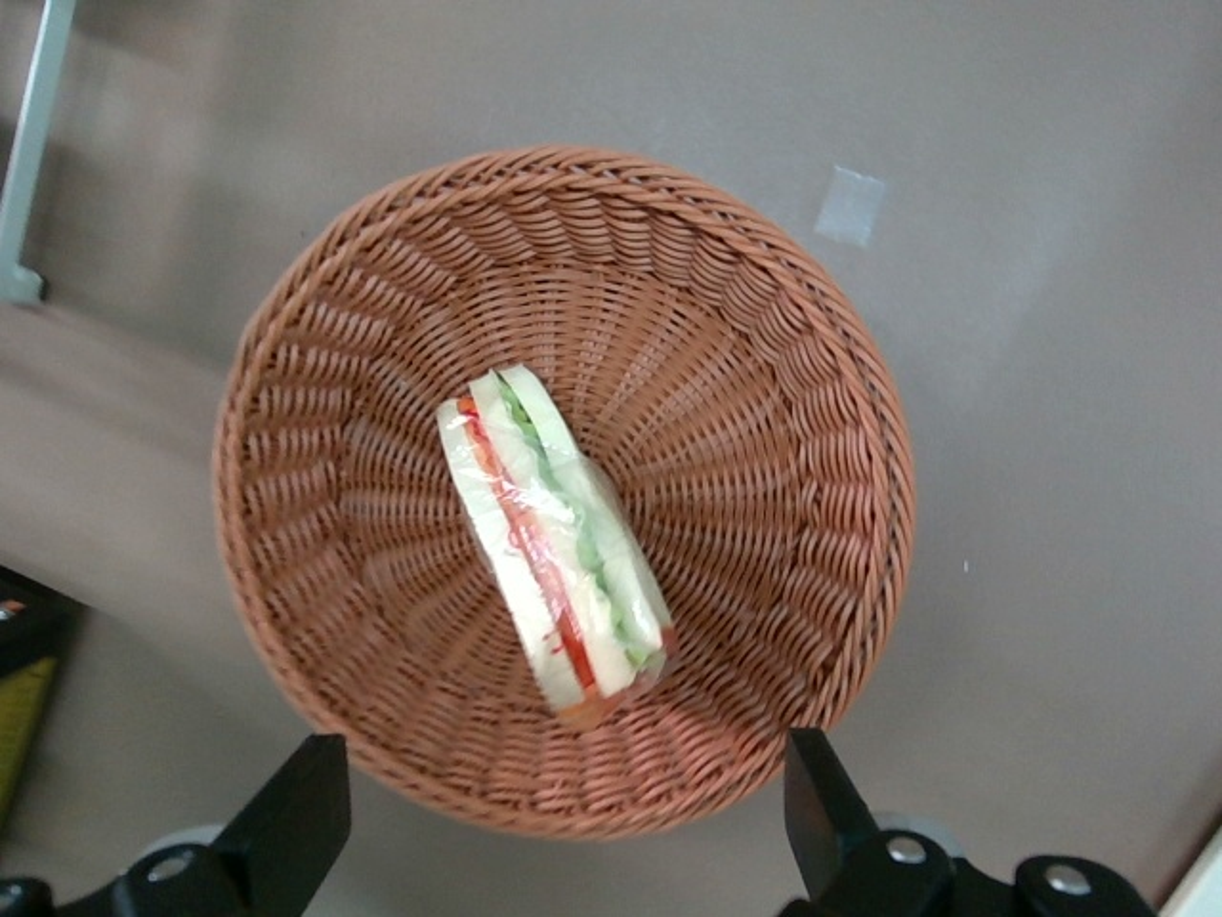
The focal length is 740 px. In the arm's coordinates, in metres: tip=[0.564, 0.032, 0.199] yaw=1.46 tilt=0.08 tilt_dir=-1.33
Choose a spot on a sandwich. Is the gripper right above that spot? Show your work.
Sandwich: pixel (550, 543)
Spot straight below the gripper: (601, 563)
Offset right in the image ≈ -0.019 m
Offset up in the image ≈ 0.005 m
Image right, in the arm's axes = (cos(yaw), sin(yaw)) = (cos(1.46), sin(1.46)) = (0.111, 0.994)
Image up, in the arm's axes = (-sin(yaw), cos(yaw)) = (-0.994, 0.111)
Move = offset right × image right + offset up × image up = -0.019 × (0.111, 0.994) + 0.005 × (-0.994, 0.111) = (-0.007, -0.018) m
Goal = tip + move = (0.564, 0.032) + (-0.007, -0.018) = (0.557, 0.014) m
Length of the move = √((-0.007)² + (-0.018)²) = 0.019 m
Lined up (within 0.02 m)? 0.019 < 0.02, so yes
